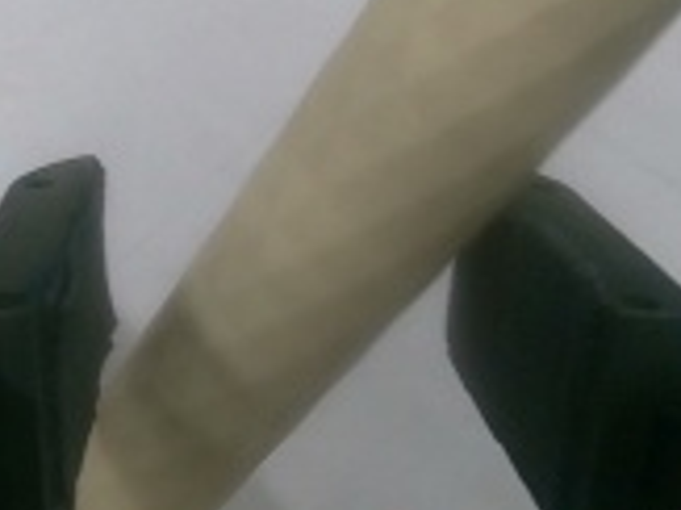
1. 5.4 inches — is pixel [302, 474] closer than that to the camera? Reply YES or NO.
NO.
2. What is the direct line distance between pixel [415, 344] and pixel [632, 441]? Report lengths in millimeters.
137 millimeters.
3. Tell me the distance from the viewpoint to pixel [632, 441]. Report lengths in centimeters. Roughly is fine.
8 centimeters.
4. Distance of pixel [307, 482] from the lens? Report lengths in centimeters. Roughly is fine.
20 centimeters.
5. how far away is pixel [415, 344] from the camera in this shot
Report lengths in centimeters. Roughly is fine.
21 centimeters.
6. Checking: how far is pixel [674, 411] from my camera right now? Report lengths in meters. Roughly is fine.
0.08 meters.
